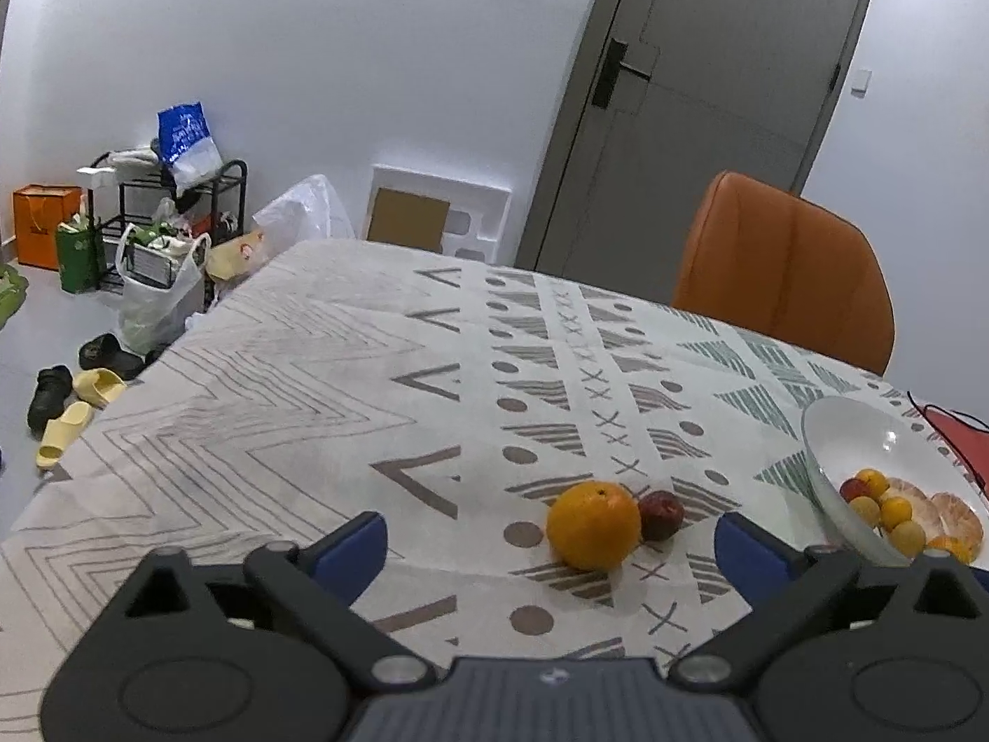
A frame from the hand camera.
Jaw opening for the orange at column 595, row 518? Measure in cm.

4.2 centimetres.

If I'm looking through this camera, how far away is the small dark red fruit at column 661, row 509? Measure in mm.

252 millimetres.

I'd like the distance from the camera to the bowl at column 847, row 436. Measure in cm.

37.4 centimetres.

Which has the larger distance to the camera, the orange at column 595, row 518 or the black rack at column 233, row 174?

The black rack.

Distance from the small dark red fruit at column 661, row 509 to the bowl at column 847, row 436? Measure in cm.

22.3 centimetres.

